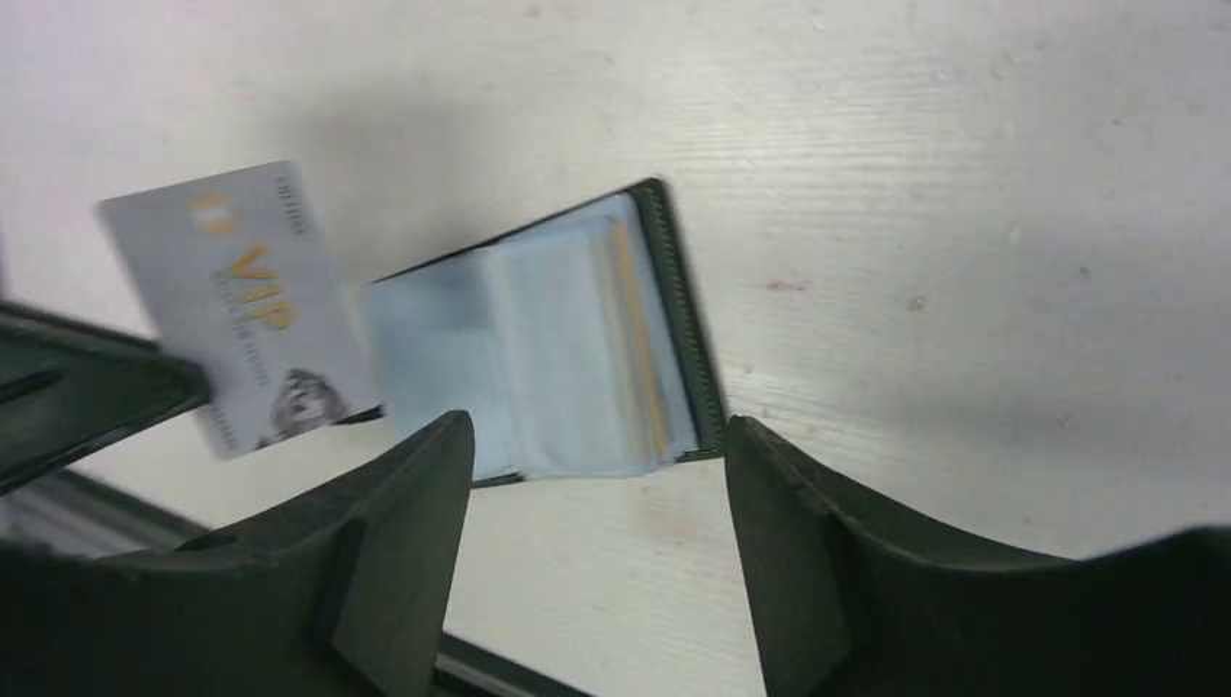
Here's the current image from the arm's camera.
What's the span of the thin credit card near <215, 235> along its longest direction? A rough figure will do.

8 cm

Depth of the thin credit card near <215, 235> from the viewer? A rough figure will do.

19 cm

